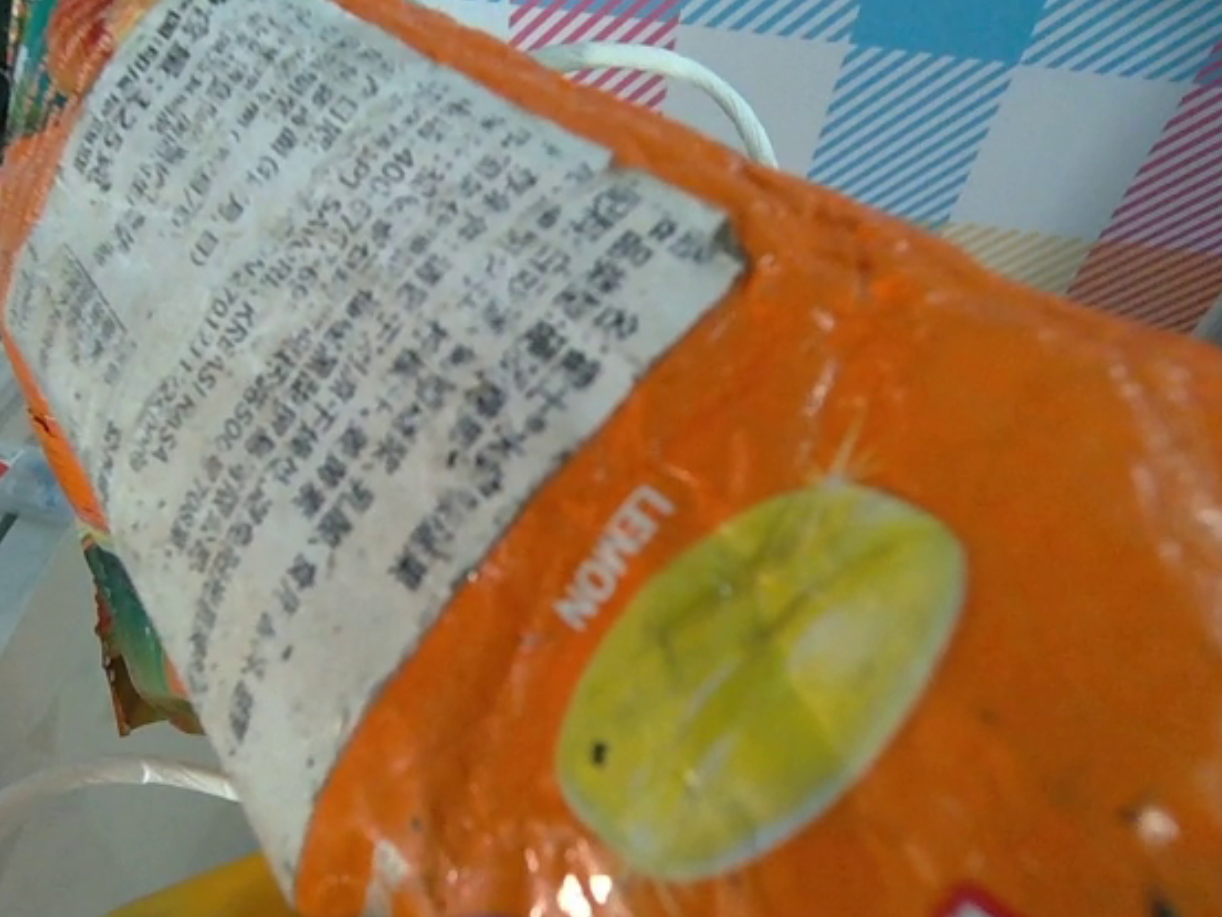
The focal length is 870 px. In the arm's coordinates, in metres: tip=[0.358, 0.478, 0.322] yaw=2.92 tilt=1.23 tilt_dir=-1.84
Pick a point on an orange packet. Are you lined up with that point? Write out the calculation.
Orange packet: pixel (898, 418)
Where the gripper would land if it went straight down: (547, 834)
Gap right in the picture: about 0.012 m
Gap up in the picture: about 0.000 m
Picture right, in the arm's axes = (cos(yaw), sin(yaw)) = (cos(2.92), sin(2.92)) = (-0.976, 0.220)
Picture up, in the arm's axes = (-sin(yaw), cos(yaw)) = (-0.220, -0.976)
Move = gap right * picture right + gap up * picture up = 0.012 * (-0.976, 0.220) + 0.000 * (-0.220, -0.976) = (-0.012, 0.003) m
New position = tip + move = (0.358, 0.478) + (-0.012, 0.003) = (0.346, 0.481) m
Distance to move = sqrt((-0.012)^2 + 0.003^2) = 0.012 m
Lined up (within 0.02 m)? 0.012 < 0.02, so yes
